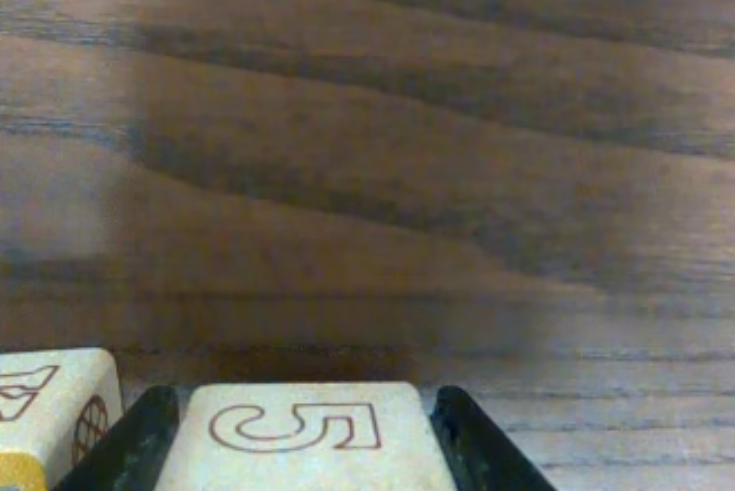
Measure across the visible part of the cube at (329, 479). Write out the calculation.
Actual span ≈ 2.9 cm
Opposite edges: (162, 479), (451, 479)
Apparent span = 451 - 162 = 289 px
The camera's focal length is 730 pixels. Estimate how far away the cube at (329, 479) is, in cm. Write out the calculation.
Depth = focal length × actual span / apparent span = 730 × 2.9 / 289 = 7.3 cm
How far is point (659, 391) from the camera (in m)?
0.106
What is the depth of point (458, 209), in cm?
10.2
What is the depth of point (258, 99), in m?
0.100
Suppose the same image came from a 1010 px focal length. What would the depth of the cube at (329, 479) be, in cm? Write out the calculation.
Depth = focal length × actual span / apparent span = 1010 × 2.9 / 289 = 10.1 cm
